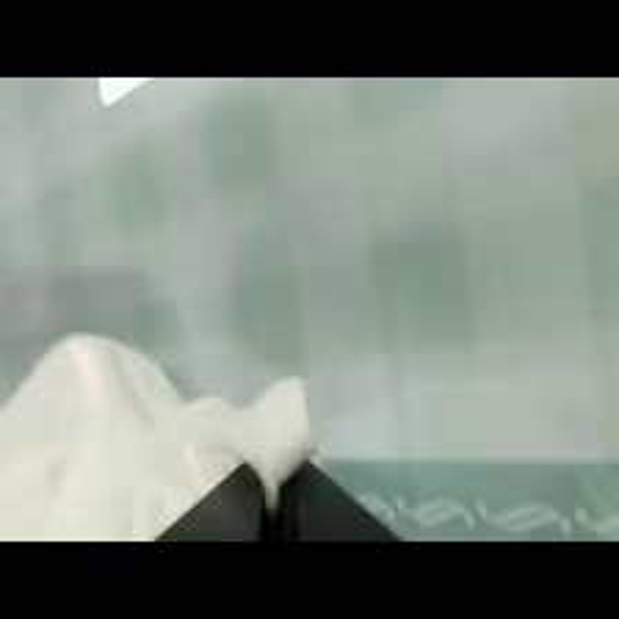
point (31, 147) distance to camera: 0.399m
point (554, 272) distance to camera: 0.201m
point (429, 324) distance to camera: 0.234m
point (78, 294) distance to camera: 0.381m
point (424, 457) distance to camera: 0.243m
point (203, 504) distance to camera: 0.148m
